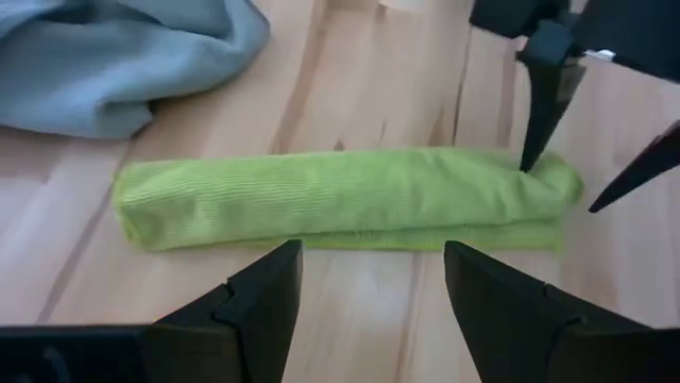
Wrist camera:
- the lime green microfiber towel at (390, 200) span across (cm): 6.3
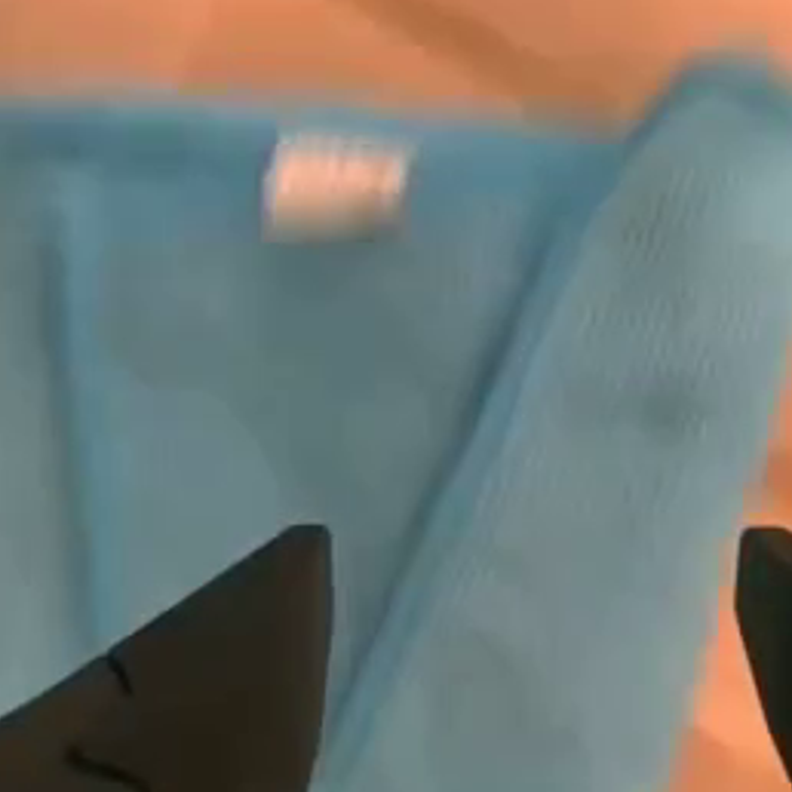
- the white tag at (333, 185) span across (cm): 1.8
